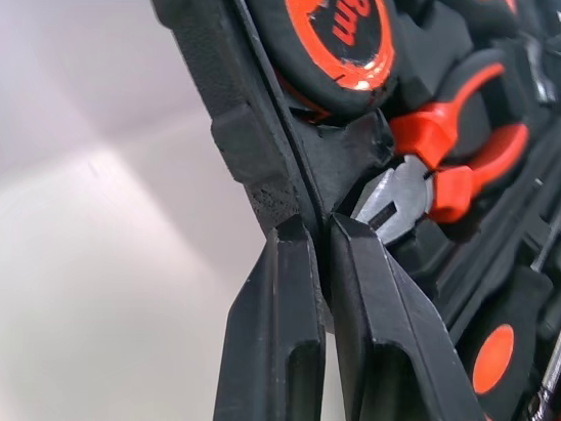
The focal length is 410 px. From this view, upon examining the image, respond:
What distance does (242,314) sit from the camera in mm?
67

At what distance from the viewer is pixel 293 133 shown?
9.5cm

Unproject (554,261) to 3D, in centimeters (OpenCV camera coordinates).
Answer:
(12.1, 2.3, 17.6)

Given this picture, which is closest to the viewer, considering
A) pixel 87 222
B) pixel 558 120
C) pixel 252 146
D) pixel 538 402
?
pixel 252 146

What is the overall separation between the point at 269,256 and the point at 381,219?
0.181ft

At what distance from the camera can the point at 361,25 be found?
11.1 cm

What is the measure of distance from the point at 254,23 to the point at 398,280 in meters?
0.063

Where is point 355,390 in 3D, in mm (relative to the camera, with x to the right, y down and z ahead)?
(12, 30, 66)

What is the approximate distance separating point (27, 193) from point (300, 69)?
6.00 inches

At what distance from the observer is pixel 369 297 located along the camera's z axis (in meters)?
0.067

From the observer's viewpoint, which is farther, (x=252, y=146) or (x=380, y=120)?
(x=380, y=120)

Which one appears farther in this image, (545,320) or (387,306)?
(545,320)

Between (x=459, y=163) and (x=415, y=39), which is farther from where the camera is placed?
(x=459, y=163)

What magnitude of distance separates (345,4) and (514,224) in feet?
0.378

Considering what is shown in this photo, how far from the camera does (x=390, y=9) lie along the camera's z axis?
121 millimetres

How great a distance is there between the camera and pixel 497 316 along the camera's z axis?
0.146 m

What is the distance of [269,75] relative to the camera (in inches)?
3.61

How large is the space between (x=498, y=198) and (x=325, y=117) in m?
0.095

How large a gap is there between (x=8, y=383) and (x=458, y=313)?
0.512 ft

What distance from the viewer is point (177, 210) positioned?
0.195 m

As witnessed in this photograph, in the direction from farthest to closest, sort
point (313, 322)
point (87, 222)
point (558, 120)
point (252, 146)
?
point (558, 120) > point (87, 222) > point (252, 146) > point (313, 322)

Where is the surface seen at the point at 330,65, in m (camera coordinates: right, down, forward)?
(0.013, -0.037, 0.103)

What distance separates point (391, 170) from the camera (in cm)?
12.7
